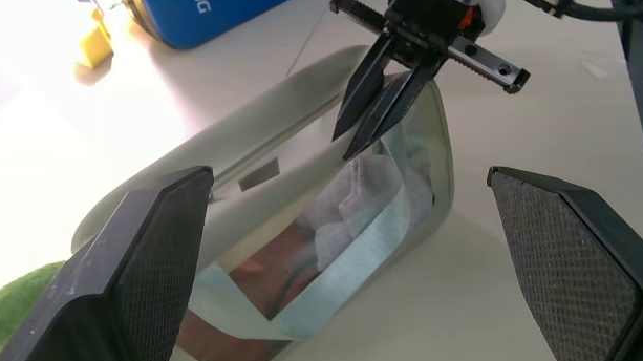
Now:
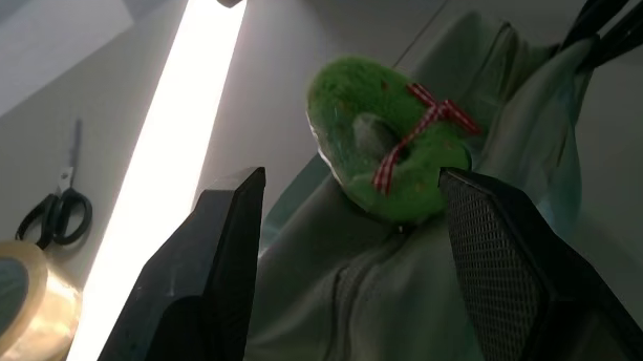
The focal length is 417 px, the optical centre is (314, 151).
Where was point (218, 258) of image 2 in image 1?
on the gripper
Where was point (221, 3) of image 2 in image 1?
[82, 83]
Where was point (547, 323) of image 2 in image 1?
on the gripper
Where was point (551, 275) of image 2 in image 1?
on the gripper
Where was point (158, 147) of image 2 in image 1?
[22, 255]
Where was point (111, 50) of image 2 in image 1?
out of view
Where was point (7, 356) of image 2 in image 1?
out of view
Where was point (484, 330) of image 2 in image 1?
on the gripper
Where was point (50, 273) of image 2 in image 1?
out of view
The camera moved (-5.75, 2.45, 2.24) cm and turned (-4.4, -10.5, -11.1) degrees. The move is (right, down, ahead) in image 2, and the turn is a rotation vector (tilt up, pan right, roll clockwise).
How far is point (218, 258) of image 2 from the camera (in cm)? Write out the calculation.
In image 1: it moves with the camera, so can't triangulate
Estimated depth ≈ 6.5 cm
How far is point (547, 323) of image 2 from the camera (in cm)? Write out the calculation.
In image 1: it moves with the camera, so can't triangulate
Estimated depth ≈ 6.0 cm
